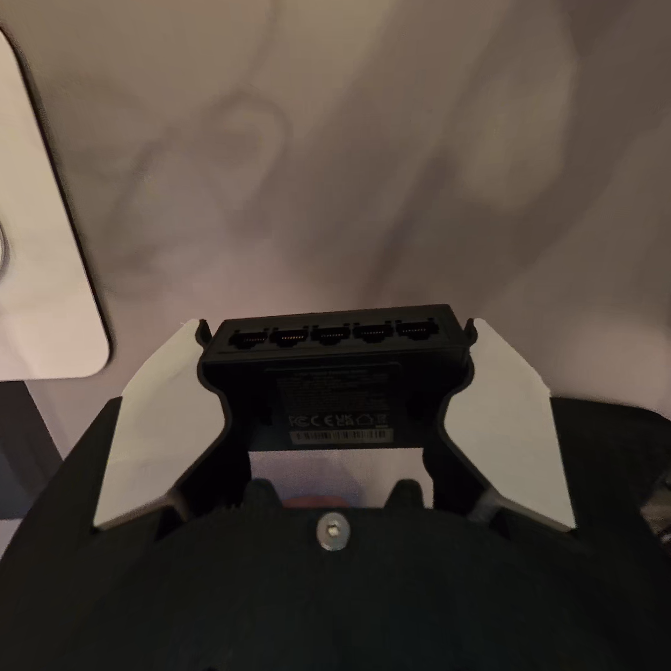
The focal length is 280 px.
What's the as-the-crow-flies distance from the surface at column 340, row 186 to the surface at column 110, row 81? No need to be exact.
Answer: 6 inches
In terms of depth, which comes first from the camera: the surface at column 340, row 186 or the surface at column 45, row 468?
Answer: the surface at column 340, row 186
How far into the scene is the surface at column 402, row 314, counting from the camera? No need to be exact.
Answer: 4 inches
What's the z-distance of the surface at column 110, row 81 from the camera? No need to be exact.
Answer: 7 inches
